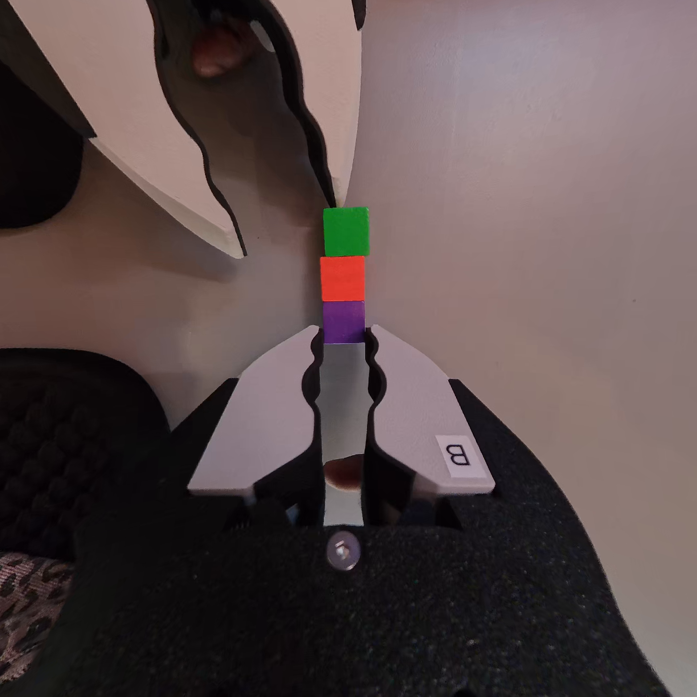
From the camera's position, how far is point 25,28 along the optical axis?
0.06 metres

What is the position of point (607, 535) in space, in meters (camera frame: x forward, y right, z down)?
(0.204, 0.181, 0.130)

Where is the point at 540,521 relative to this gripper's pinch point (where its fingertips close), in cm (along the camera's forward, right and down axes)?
(-8.6, 4.0, 4.3)

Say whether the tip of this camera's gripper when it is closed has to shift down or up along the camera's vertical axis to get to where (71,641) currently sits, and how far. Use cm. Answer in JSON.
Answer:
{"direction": "down", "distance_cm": 5.1}

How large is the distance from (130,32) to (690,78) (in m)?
0.22

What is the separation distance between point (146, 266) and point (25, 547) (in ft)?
0.58

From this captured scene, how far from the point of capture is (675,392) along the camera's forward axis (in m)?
0.17

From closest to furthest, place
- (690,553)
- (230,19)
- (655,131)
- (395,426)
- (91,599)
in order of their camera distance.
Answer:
(91,599) → (395,426) → (230,19) → (655,131) → (690,553)

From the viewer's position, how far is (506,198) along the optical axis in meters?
0.14

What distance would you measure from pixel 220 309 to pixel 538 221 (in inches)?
6.71

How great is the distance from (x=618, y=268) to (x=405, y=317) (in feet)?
0.38

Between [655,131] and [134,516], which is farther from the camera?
[655,131]

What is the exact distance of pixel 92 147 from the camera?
0.442ft

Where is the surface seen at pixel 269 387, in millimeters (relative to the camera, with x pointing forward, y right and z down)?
(90, -24, 12)

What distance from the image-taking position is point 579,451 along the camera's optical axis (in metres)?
0.18

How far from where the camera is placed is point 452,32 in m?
0.13

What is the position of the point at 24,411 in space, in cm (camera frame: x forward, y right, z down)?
(14.8, -16.4, 3.2)

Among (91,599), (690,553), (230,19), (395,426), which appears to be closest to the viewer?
(91,599)

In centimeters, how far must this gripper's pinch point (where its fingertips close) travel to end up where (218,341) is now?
7.2

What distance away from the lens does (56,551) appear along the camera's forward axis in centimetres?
17.0

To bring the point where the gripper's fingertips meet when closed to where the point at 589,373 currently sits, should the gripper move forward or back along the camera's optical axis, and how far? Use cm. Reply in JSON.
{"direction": "forward", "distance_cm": 2.6}

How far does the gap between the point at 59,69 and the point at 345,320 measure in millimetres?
109

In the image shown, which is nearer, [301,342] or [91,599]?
[91,599]

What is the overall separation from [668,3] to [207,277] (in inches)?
9.41

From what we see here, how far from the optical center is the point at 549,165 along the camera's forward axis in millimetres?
141

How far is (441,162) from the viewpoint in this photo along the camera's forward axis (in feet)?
0.46

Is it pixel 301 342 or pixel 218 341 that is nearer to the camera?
pixel 301 342
